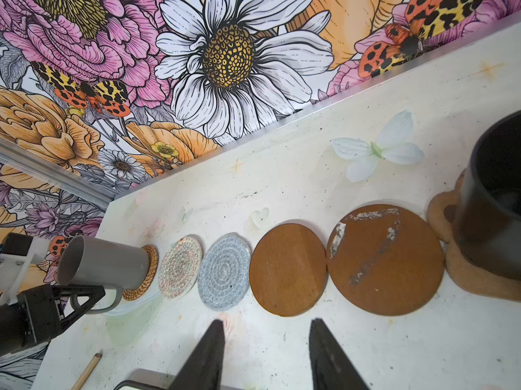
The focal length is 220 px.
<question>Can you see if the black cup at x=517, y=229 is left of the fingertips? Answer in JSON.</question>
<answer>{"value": false}</answer>
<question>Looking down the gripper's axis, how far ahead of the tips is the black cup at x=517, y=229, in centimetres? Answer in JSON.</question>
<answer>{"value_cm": 4.0}</answer>
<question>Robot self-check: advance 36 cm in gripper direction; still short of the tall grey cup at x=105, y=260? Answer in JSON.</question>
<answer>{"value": false}</answer>
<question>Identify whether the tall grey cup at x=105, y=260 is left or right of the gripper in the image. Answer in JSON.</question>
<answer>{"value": "left"}</answer>
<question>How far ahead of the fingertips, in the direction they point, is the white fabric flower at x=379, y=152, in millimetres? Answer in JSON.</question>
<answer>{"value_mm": 227}</answer>
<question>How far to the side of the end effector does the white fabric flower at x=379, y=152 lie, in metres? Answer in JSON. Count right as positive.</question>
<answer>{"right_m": 0.154}</answer>
